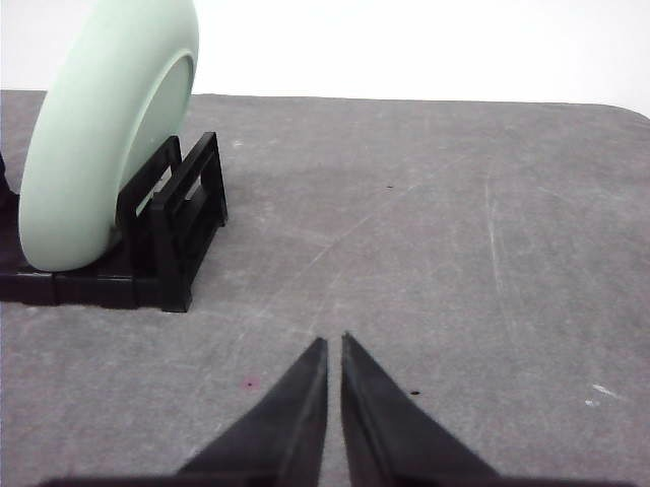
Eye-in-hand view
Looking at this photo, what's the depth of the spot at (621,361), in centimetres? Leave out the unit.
27.1
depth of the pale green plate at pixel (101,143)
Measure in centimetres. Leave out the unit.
22.1
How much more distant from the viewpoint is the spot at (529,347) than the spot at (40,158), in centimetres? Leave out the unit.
7.0
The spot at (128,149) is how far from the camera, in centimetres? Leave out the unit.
23.9
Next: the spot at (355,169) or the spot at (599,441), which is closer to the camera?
spot at (599,441)
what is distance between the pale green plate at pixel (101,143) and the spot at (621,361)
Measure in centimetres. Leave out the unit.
30.8
